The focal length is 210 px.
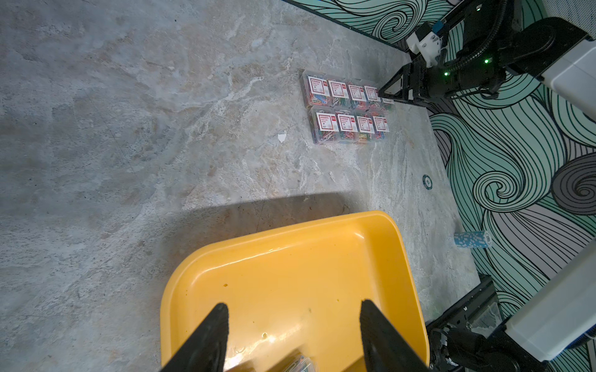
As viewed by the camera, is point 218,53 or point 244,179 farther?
point 218,53

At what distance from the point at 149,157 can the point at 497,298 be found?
903 millimetres

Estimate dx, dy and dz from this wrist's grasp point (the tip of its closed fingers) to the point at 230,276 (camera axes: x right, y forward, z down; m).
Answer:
(-0.083, 0.178, 0.056)

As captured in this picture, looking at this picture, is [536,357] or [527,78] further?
[527,78]

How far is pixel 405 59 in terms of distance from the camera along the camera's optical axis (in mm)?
666

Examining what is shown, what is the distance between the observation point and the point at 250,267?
0.288m

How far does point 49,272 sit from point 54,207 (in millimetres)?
61

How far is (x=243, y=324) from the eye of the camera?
0.267m

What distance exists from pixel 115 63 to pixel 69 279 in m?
0.245

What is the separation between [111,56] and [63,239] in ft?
0.712

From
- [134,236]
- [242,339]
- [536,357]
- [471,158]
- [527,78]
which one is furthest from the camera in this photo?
[471,158]

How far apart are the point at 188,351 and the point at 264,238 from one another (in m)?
0.174

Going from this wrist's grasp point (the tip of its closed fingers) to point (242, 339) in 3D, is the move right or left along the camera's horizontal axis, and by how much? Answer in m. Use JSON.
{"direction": "left", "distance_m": 0.065}

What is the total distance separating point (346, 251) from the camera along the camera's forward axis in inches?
14.58

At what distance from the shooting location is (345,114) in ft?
1.406

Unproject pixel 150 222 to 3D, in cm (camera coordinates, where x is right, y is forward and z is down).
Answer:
(-17.3, 25.0, 3.6)

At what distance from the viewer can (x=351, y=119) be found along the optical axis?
16.99 inches

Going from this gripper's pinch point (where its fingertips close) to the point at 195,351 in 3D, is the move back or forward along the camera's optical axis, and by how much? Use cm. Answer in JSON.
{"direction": "back", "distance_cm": 3.0}

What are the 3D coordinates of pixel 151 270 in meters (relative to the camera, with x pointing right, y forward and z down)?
(-0.165, 0.240, 0.086)

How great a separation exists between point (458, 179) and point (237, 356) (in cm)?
74.9

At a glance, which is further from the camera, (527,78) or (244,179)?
(527,78)

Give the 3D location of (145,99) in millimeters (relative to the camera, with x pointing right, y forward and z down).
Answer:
(-198, 278, -114)

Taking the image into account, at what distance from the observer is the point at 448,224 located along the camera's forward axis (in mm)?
569

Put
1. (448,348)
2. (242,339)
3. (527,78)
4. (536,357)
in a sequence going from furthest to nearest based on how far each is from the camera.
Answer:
1. (527,78)
2. (448,348)
3. (536,357)
4. (242,339)

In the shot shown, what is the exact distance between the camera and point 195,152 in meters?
0.293

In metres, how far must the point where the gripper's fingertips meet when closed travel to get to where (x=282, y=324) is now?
0.231

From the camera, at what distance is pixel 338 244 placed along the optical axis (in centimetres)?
36.6
